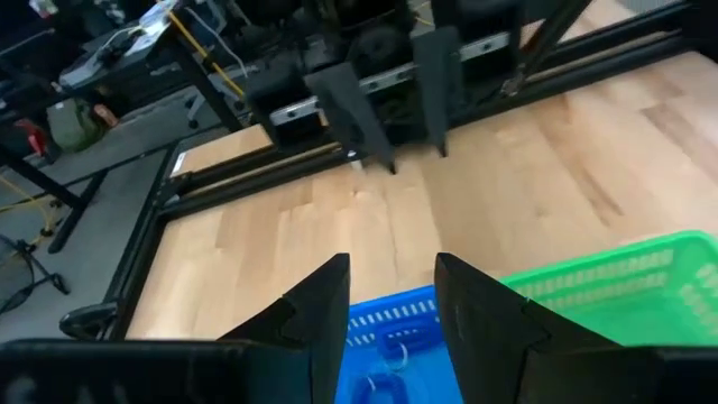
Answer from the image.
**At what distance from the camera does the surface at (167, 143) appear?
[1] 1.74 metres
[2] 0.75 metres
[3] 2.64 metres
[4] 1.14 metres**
[3] 2.64 metres

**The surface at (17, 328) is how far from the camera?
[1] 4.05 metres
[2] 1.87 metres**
[2] 1.87 metres

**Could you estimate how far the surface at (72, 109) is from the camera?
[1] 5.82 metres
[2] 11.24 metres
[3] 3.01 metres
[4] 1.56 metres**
[3] 3.01 metres

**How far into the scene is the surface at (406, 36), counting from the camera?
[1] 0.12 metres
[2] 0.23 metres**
[2] 0.23 metres

